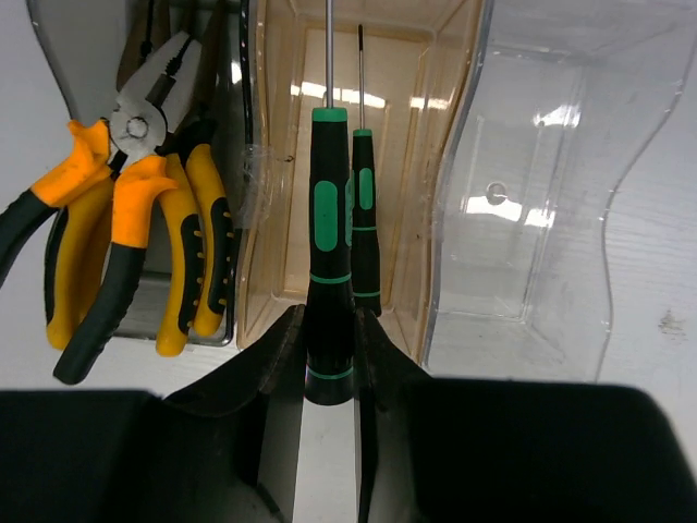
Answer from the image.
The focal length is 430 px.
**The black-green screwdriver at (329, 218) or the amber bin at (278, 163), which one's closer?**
the black-green screwdriver

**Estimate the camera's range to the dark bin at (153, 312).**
20.3cm

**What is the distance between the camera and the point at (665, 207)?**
23.2cm

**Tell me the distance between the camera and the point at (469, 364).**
25.6cm

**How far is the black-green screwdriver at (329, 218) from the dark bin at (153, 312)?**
12.5cm

